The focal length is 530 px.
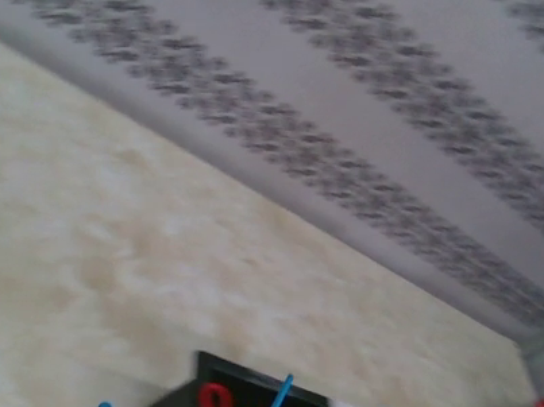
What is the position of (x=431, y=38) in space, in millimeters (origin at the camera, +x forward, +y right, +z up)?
(525, 150, 155)

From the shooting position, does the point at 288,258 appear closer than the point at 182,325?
No

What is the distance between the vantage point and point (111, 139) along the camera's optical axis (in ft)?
1.655

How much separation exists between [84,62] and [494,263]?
0.606 meters

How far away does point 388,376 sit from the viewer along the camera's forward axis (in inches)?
23.29

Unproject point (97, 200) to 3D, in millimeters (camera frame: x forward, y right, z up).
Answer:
(448, -149, 3)

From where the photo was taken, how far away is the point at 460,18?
1.679 ft

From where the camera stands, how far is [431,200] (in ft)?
2.215

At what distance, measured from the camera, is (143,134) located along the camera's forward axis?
54.4 cm

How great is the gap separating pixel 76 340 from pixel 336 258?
14.96 inches

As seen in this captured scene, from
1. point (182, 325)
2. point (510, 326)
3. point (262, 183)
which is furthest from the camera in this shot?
point (510, 326)

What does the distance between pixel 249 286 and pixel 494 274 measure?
445 millimetres

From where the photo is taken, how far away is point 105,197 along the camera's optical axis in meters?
0.456

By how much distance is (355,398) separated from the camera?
1.742 ft

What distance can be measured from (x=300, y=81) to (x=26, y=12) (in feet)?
0.855

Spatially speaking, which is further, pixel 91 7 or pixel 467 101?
pixel 467 101

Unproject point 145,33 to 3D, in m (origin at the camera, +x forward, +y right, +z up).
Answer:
(0.496, -0.117, 0.156)

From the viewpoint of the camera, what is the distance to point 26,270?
36.1 cm

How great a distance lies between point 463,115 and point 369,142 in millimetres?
102

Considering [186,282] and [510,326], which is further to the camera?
[510,326]

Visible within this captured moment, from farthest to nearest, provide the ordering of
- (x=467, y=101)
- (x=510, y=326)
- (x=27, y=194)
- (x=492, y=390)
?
1. (x=510, y=326)
2. (x=492, y=390)
3. (x=467, y=101)
4. (x=27, y=194)

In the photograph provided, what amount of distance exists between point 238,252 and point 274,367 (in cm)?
12.3

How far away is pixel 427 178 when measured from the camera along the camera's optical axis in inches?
25.61
